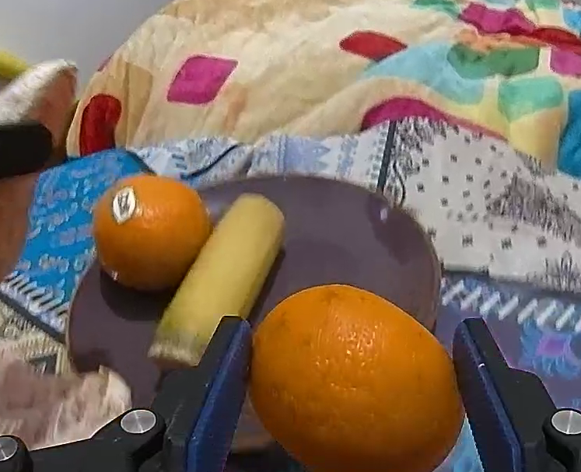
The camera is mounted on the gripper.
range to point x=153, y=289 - 25 cm.
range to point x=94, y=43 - 145 cm.
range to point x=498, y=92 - 49 cm.
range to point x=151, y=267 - 24 cm.
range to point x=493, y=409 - 8 cm.
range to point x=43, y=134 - 14 cm.
